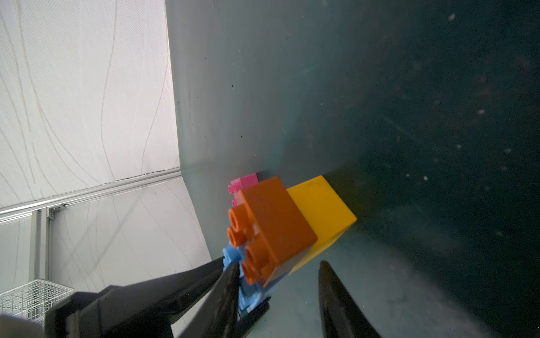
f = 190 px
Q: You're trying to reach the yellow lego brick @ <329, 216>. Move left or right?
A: Right
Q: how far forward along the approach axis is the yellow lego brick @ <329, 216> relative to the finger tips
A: 17 mm
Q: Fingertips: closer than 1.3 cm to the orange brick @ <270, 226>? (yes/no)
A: No
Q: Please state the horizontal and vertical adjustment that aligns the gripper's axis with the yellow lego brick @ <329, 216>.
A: Right: 29 mm, up: 20 mm
